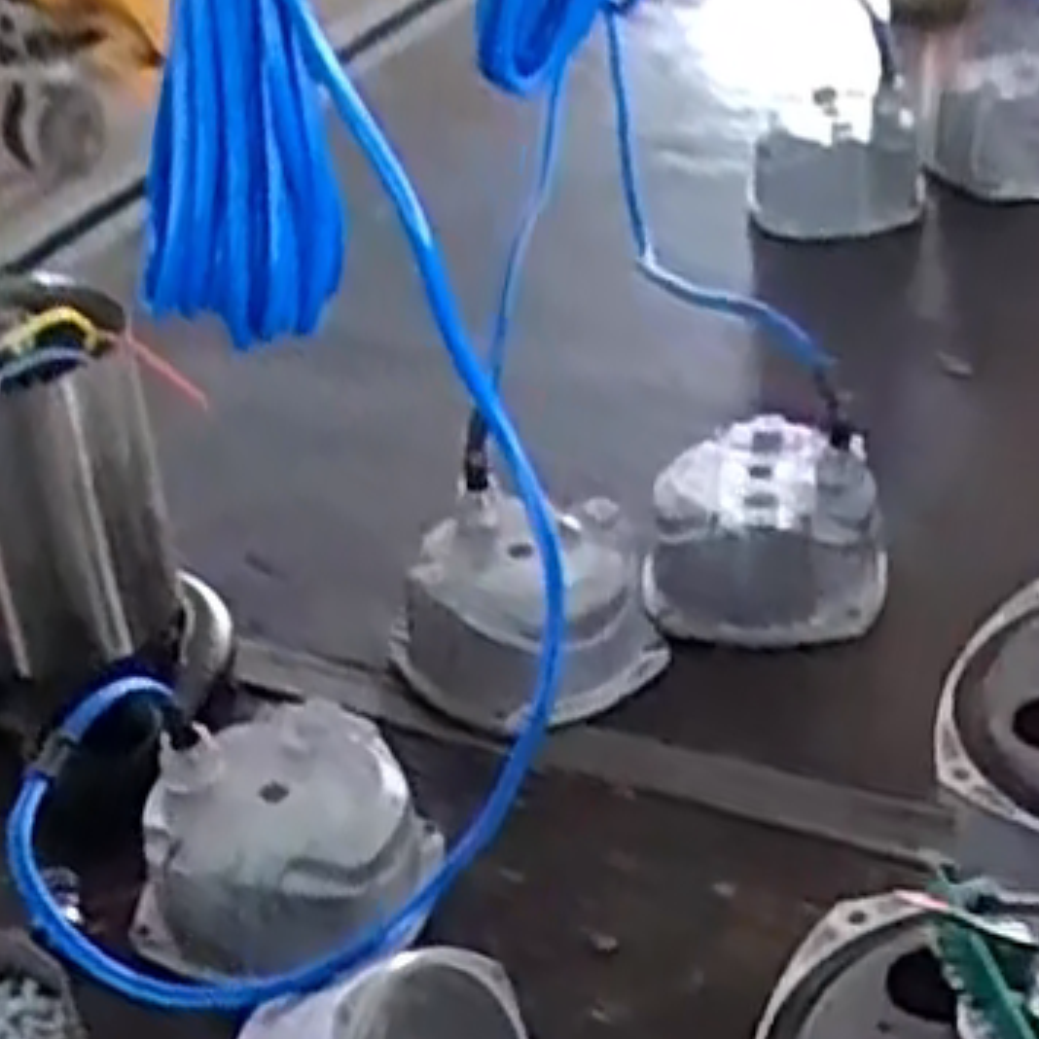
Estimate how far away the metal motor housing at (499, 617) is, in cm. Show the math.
Edge pixels: (389, 647), (669, 649)
Real span ≈ 14.7 cm
Span in the image = √((669 − 389)² + (649 − 647)²) = 280 px
Focal length ≈ 1830 px
Depth = focal length × real span / span in the image = 1830 × 14.7 / 280 = 96.1 cm
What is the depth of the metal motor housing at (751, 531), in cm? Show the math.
Edge pixels: (644, 557), (888, 557)
Real span ≈ 13.2 cm
Span in the image = 888 − 644 = 244 px
Depth = focal length × real span / span in the image = 1830 × 13.2 / 244 = 99.0 cm
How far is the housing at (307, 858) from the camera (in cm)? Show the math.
Edge pixels: (143, 840), (444, 840)
Real span ≈ 13.5 cm
Span in the image = 444 − 143 = 301 px
Depth = focal length × real span / span in the image = 1830 × 13.5 / 301 = 82.1 cm
